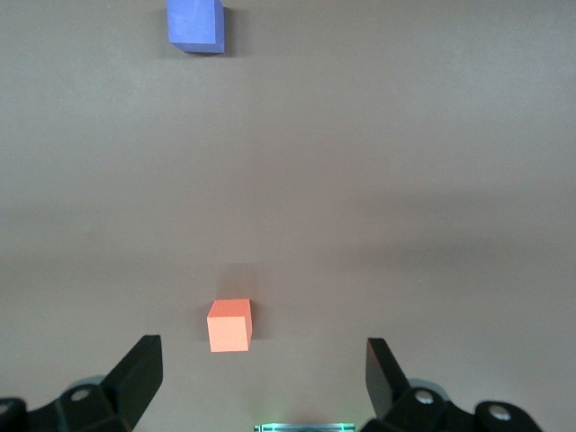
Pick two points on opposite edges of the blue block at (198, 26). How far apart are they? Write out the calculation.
Actual span ≈ 7.0 cm
Endpoints: (168, 26), (223, 26)
Span in the image = 223 − 168 = 55 px
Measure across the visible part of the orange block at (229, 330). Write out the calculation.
Actual span ≈ 8.2 cm
Endpoints: (228, 300), (230, 351)
Span in the image = √((230 − 228)² + (351 − 300)²) = 51 px
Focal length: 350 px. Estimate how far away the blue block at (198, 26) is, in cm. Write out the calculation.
Depth = focal length × actual span ÷ span in the image = 350 × 7.0 ÷ 55 = 44.5 cm
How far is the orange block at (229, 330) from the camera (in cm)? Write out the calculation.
Depth = focal length × actual span ÷ span in the image = 350 × 8.2 ÷ 51 = 56.3 cm
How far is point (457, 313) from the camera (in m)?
0.607
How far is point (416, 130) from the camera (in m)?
0.525
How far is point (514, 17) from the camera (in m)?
0.485
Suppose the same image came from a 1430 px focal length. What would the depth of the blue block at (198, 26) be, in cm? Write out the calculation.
Depth = focal length × actual span ÷ span in the image = 1430 × 7.0 ÷ 55 = 182.0 cm
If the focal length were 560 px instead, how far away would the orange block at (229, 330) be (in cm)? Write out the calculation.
Depth = focal length × actual span ÷ span in the image = 560 × 8.2 ÷ 51 = 90.0 cm
